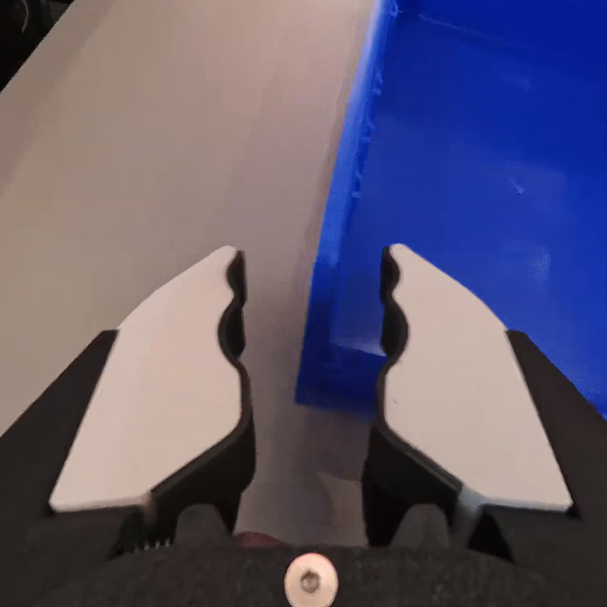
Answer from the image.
Taking depth into account, what's the distance between the spot at (139, 43) and the spot at (205, 63)? Answer in centimetres. Number only.
3.9
Taking depth into account, what's the distance between the spot at (594, 399) and the spot at (588, 215)? Answer in centimetres. Number only.
10.7
Taking depth into account, what's the distance between the spot at (319, 262) and the spot at (191, 37)? Answer in centimetres. Number only.
21.9
Say whether the spot at (191, 37) is located less than 10 centimetres from the camera that shot this.
No
Along the viewing direction, how far away is the spot at (155, 21)? Answer in centimetres. Number only.
25.6
At what distance from the camera does the spot at (139, 43) appear? Answer in centimetres. Number only.
24.7
What's the distance to the spot at (319, 262) from the camera position? Answer in centimetres. Number only.
11.2
For the spot at (594, 399) and the spot at (588, 215), whose distance to the camera is larger?
spot at (588, 215)
